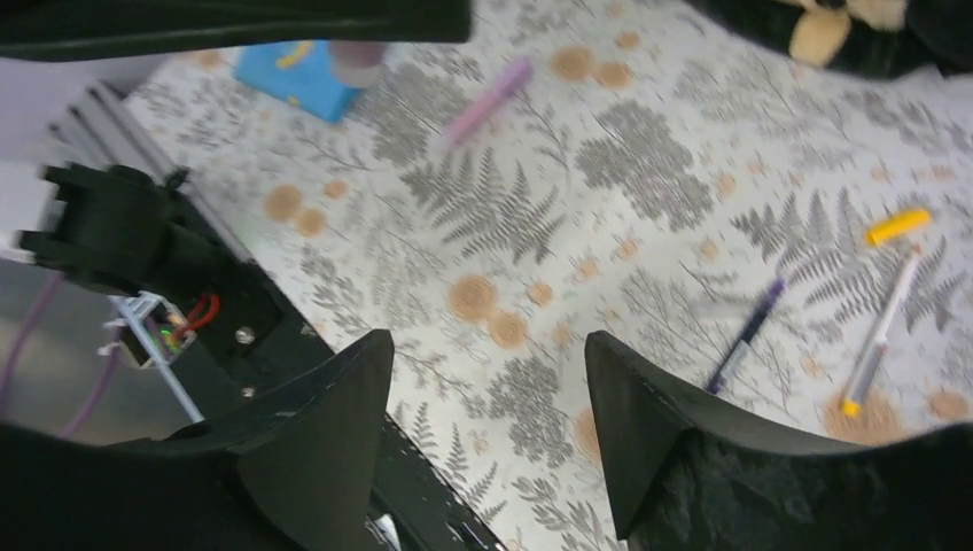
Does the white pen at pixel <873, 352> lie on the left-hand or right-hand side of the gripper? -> right
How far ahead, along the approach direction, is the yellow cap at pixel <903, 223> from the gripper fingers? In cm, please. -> 18
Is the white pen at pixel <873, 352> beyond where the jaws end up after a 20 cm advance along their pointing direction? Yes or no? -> no
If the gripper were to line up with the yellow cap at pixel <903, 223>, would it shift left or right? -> right
